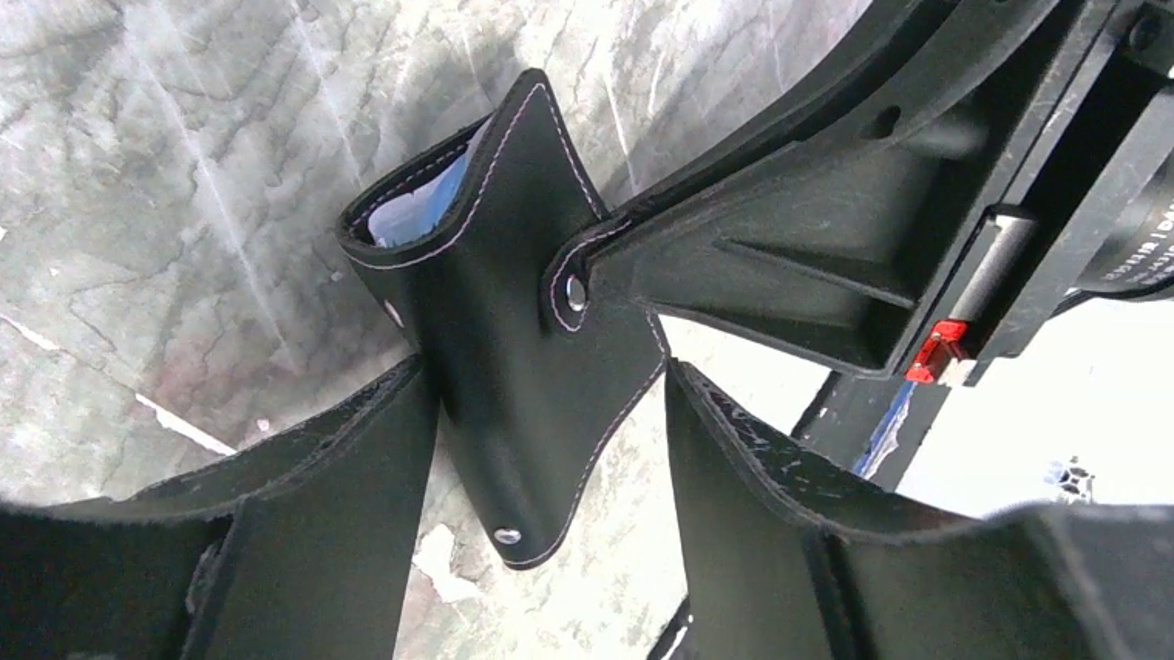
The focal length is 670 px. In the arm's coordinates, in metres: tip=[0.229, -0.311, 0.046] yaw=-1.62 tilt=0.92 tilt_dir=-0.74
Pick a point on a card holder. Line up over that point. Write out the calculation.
Card holder: pixel (542, 373)
Where the gripper would land: (533, 362)
Gap right in the picture ≈ 0.005 m
Gap up in the picture ≈ -0.004 m
Picture right, in the arm's axes = (cos(yaw), sin(yaw)) = (cos(-1.62), sin(-1.62)) = (-0.049, -0.999)
Picture up, in the arm's axes = (-sin(yaw), cos(yaw)) = (0.999, -0.049)
Move = gap right × picture right + gap up × picture up = 0.005 × (-0.049, -0.999) + (-0.004) × (0.999, -0.049) = (-0.004, -0.005) m
Target = tip + move = (0.229, -0.311) + (-0.004, -0.005) = (0.225, -0.316) m
Length of the move = √((-0.004)² + (-0.005)²) = 0.006 m
Lined up to begin with (within 0.02 m)? 0.006 < 0.02, so yes
